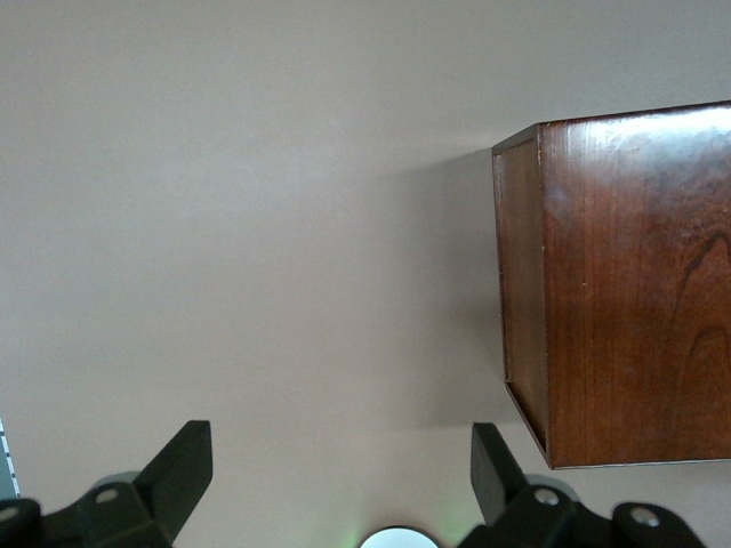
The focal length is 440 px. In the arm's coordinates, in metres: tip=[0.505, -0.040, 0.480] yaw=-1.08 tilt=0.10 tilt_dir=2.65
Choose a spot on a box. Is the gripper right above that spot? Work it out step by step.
Box: pixel (612, 204)
Where the gripper would land: (390, 273)
Offset right in the picture ≈ 0.211 m
Offset up in the picture ≈ 0.090 m
Picture right, in the arm's axes = (cos(yaw), sin(yaw)) = (cos(-1.08), sin(-1.08)) = (0.471, -0.882)
Picture up, in the arm's axes = (-sin(yaw), cos(yaw)) = (0.882, 0.471)
Move = offset right × picture right + offset up × picture up = 0.211 × (0.471, -0.882) + 0.090 × (0.882, 0.471) = (0.179, -0.144) m
Target = tip + move = (0.505, -0.040) + (0.179, -0.144) = (0.684, -0.184) m
Length of the move = √(0.179² + (-0.144)²) = 0.230 m
Lined up (within 0.02 m)? 0.230 ≥ 0.02, so no
